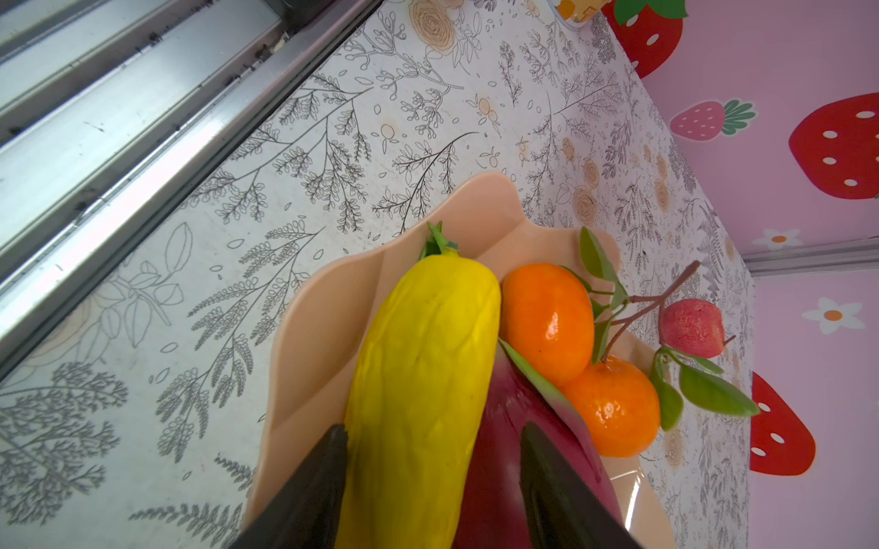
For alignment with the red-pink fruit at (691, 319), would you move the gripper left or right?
Right.

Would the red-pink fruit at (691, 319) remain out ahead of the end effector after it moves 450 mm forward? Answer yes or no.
No.

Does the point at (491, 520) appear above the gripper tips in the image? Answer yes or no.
No.

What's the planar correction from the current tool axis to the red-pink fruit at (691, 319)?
271 mm right / 103 mm down.

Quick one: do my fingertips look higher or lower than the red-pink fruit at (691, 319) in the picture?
Lower.

